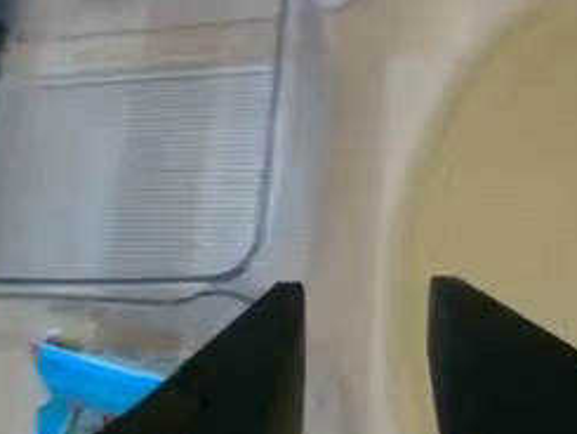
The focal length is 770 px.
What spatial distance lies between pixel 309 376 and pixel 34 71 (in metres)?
0.248

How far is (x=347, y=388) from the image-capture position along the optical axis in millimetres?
339

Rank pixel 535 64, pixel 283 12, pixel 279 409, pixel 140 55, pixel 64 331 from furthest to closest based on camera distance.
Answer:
pixel 140 55
pixel 64 331
pixel 535 64
pixel 283 12
pixel 279 409

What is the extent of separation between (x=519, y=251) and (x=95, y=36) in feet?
0.889

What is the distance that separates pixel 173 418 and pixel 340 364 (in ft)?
0.927

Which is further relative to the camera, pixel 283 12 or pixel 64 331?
pixel 64 331

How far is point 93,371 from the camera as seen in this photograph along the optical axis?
0.335 m

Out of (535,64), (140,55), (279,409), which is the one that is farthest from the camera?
(140,55)

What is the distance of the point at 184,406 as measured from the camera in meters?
0.069

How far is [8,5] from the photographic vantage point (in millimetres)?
463

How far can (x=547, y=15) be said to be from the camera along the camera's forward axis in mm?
360

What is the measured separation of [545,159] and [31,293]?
267 millimetres

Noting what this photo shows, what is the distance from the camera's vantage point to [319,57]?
1.298 ft

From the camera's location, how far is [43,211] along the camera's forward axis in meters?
0.419

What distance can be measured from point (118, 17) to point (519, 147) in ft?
0.795

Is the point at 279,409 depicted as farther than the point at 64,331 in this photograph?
No

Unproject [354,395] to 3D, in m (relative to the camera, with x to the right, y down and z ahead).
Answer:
(0.029, 0.078, 0.337)

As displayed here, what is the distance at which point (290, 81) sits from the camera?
11.36 inches

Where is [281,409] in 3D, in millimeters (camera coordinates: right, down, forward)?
(-1, 19, 76)

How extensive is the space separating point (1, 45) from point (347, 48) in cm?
21.8

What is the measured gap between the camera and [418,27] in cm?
38.2

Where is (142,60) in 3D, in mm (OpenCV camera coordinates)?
(-83, -89, 429)
